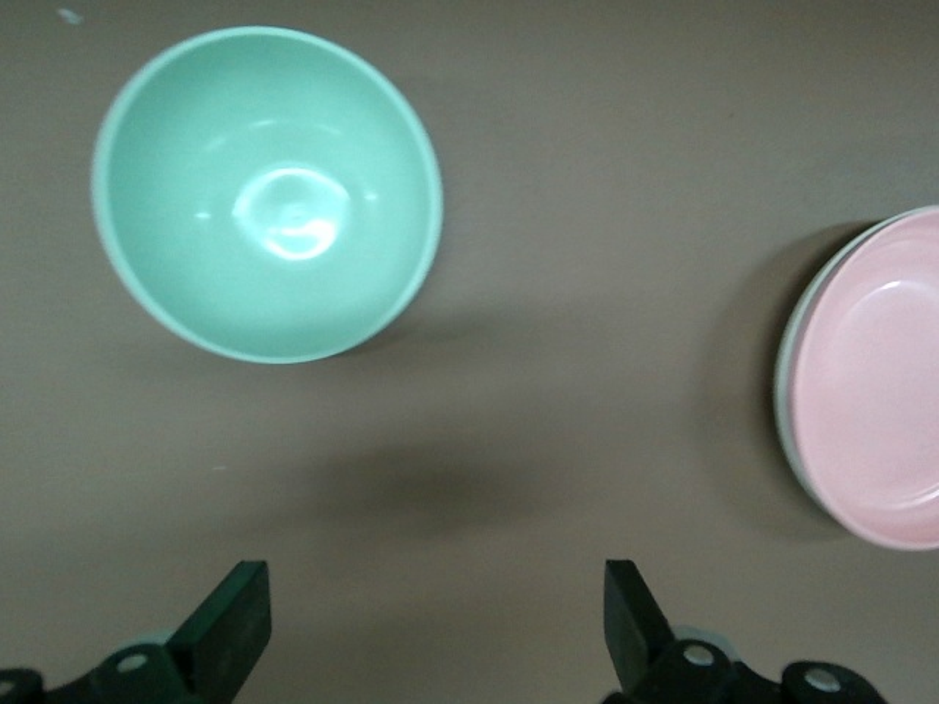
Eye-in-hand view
Input: The pink plate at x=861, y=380 is the target. How far do I shift sideways and vertically to align? [inches] Round it. Reply in plain English.
Output: To center the pink plate on the tool axis, the gripper moves 10 inches to the right and 1 inch up.
Input: How far must the end effector move forward until its tips are level with the pink plate? [inches] Round it. Reply in plain English.
Output: Only counting the approach direction, the pink plate is forward of the fingertip plane by 7 inches.
